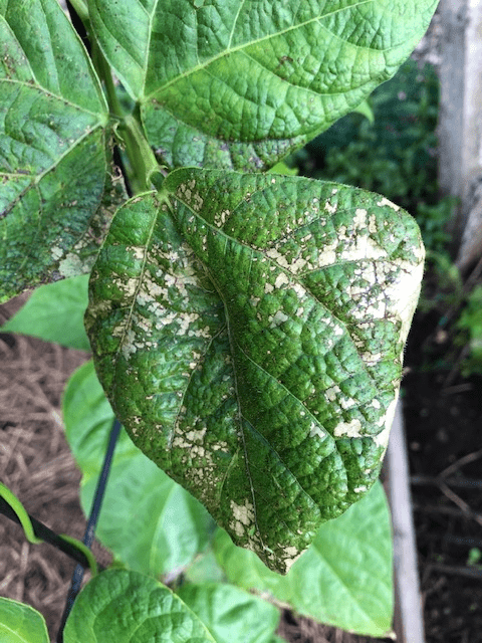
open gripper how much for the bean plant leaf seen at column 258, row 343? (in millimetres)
about 99mm
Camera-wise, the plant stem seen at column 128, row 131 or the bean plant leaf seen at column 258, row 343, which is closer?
the bean plant leaf
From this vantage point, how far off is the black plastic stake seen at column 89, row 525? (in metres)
about 0.293m
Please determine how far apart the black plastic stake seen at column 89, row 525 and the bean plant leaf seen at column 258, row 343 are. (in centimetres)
about 12.0cm
